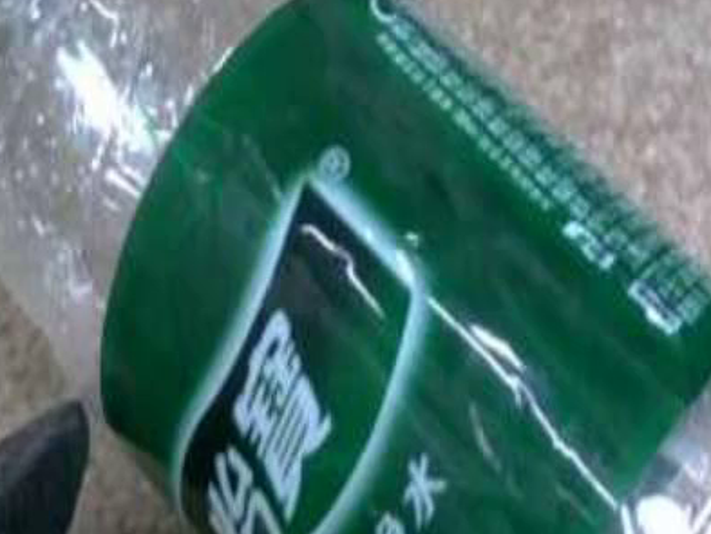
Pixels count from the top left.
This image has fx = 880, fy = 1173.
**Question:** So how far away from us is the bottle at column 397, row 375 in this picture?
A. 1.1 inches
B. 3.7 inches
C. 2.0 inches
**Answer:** B

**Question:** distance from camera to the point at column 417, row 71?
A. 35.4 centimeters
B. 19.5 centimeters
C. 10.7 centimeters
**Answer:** C

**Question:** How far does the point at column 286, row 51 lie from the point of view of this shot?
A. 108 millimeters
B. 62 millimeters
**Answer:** A

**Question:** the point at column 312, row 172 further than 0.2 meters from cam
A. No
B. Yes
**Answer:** A

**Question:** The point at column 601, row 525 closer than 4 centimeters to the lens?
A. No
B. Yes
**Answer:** A

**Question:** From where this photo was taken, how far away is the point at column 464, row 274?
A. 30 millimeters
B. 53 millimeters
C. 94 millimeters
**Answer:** C

